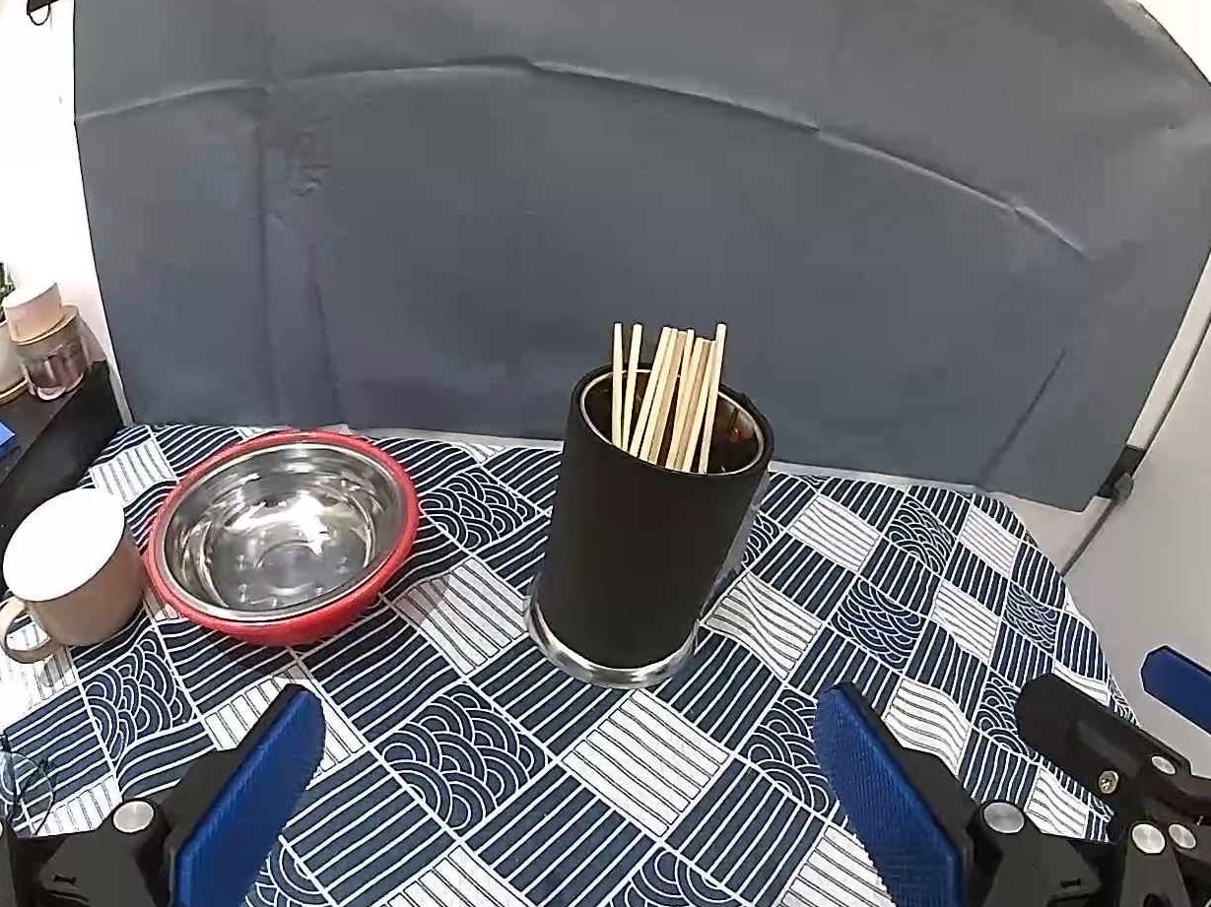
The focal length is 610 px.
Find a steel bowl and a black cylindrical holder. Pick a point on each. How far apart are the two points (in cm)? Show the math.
Steel bowl: at (286, 532), depth: about 39.9 cm
Black cylindrical holder: at (642, 537), depth: about 29.7 cm
Gap in the image plane: about 23.6 cm
Depth gap = 39.9 - 29.7 = 10.2 cm
Total distance = sqrt(gap in the image plane^2 + depth gap^2) = sqrt(23.6^2 + 10.2^2) = 25.7 cm
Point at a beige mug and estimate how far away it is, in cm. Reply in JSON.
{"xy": [73, 567], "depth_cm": 28.3}
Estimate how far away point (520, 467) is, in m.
0.515
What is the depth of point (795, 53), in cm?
31.1
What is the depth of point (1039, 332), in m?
0.455
